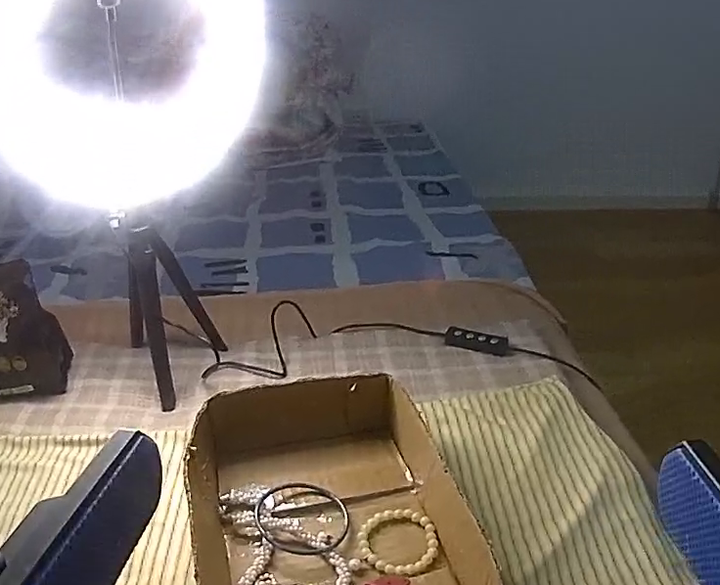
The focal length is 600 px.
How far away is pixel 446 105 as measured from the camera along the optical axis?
179.8 cm

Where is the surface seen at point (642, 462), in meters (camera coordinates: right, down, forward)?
(0.256, 0.160, 0.496)

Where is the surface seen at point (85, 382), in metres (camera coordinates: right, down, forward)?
(-0.300, 0.101, 0.606)

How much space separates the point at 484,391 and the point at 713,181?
6.224 feet

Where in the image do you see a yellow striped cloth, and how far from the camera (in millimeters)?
[10, 461], 482 millimeters

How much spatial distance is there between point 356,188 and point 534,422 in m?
0.765

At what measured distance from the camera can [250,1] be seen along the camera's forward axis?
0.455 metres

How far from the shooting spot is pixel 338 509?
0.451 metres

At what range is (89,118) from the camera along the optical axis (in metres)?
0.489

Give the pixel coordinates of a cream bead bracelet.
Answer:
[398, 542]

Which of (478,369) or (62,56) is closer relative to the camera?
(62,56)

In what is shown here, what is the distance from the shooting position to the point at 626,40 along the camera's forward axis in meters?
1.713

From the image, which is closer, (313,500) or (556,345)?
(313,500)

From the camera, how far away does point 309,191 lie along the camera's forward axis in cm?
118.2

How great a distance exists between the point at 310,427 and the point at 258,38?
337 millimetres

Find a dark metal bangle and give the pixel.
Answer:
(303, 517)

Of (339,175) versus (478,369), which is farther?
(339,175)

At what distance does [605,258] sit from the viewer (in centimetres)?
164.0

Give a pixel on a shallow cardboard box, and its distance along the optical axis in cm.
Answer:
(479,549), 35.8 cm

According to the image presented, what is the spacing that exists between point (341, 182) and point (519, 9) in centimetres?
92.9

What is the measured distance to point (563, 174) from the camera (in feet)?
6.349
